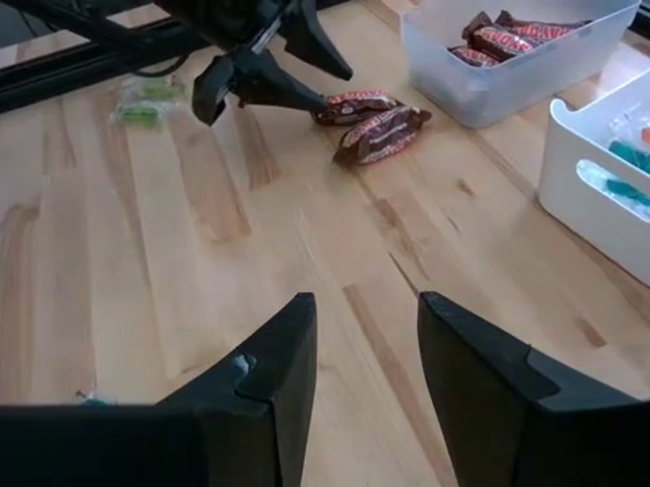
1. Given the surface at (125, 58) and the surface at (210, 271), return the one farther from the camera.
The surface at (125, 58), it's more distant.
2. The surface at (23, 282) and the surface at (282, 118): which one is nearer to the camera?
The surface at (23, 282), I think.
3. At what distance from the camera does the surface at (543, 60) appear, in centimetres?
It's about 36.2 centimeters away.
